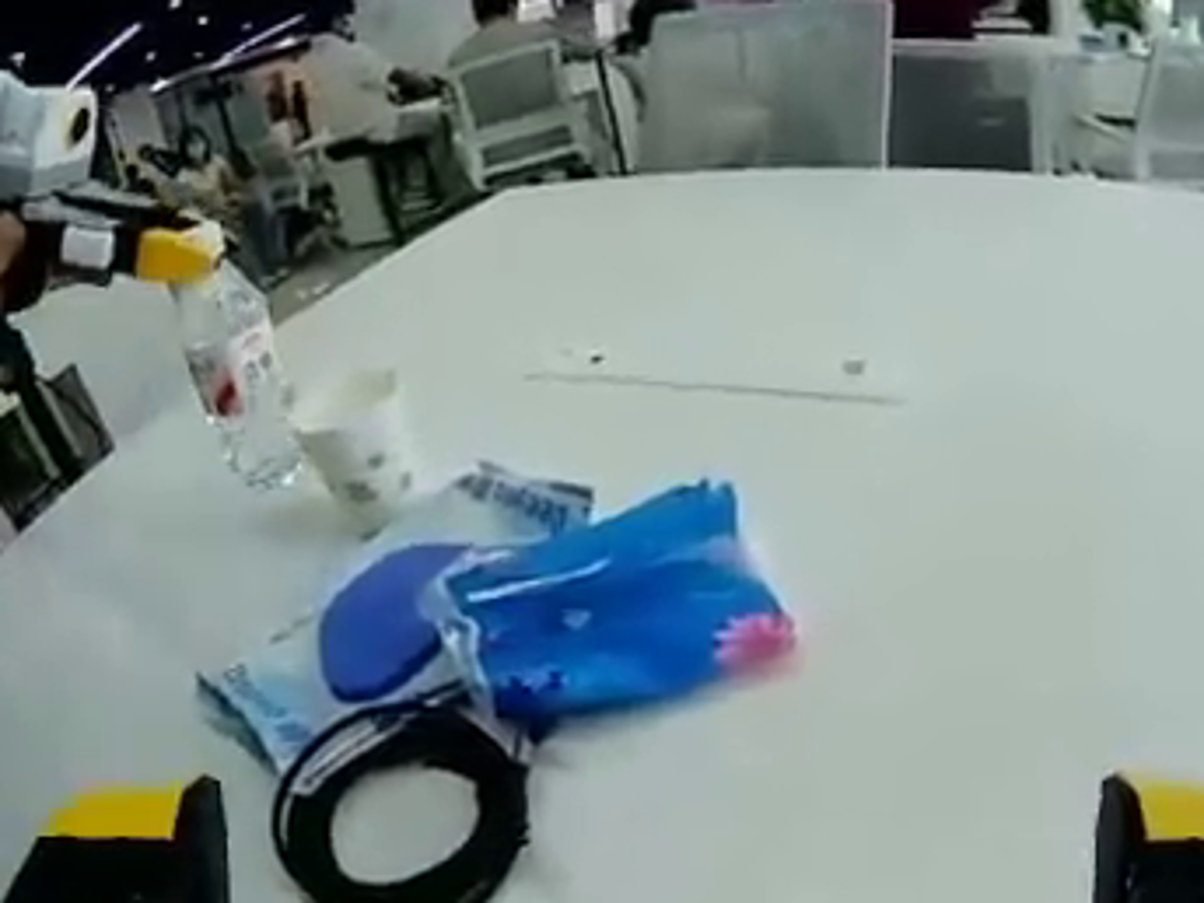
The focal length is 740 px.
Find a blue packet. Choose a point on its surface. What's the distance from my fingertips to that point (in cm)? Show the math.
Where the fingertips would meet: pixel (696, 761), depth ≈ 12.8 cm
Blue packet: pixel (645, 603), depth ≈ 31.8 cm
Ahead = object depth − fingertip depth = 31.8 − 12.8 = 19.0 cm
Right of the fingertips ≈ -0.6 cm
Down from the fingertips ≈ 0.7 cm
Distance = √(ahead² + right² + down²) = √(19.0² + (-0.6)² + 0.7²) = 19.0 cm
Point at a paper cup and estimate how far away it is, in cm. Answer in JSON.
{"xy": [351, 425], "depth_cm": 40.8}
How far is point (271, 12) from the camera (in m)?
4.57
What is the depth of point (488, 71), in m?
2.64
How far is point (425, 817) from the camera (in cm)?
27.9
